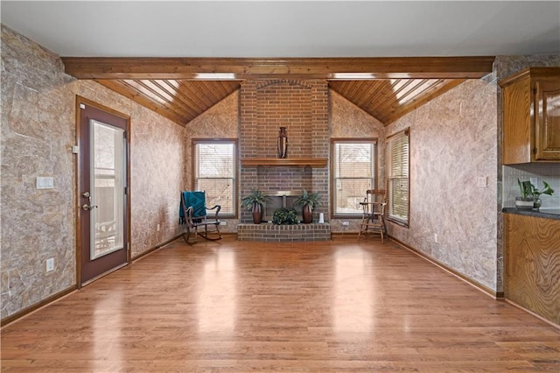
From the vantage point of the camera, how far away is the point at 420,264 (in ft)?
14.1

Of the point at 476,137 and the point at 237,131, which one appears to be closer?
the point at 476,137

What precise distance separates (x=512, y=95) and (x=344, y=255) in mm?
2998

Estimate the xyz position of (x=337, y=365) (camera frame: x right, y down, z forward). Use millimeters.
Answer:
(367, 1145, 1982)

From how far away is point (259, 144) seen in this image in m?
6.66

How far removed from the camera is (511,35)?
2.66 metres

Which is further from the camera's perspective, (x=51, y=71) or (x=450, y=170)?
(x=450, y=170)

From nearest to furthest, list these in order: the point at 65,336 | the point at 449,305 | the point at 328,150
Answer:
1. the point at 65,336
2. the point at 449,305
3. the point at 328,150

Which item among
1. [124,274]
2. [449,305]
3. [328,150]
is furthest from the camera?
[328,150]

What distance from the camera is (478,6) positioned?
2.22 metres

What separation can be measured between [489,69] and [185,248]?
4.96 metres

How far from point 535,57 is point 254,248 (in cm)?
449

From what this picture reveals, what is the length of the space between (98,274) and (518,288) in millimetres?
4504

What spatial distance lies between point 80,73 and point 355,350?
3603mm

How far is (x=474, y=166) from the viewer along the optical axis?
3430 millimetres

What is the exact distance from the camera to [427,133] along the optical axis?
4641 millimetres

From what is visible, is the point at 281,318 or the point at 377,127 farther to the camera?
the point at 377,127

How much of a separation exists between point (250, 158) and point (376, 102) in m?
2.69

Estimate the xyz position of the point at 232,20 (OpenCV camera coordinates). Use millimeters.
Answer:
(-374, -1299, 2428)

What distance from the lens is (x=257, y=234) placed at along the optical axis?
6.07m

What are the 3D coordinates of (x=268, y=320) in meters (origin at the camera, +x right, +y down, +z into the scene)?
(-0.10, 1.12, 2.59)

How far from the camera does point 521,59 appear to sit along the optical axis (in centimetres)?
310

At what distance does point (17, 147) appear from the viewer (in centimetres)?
262
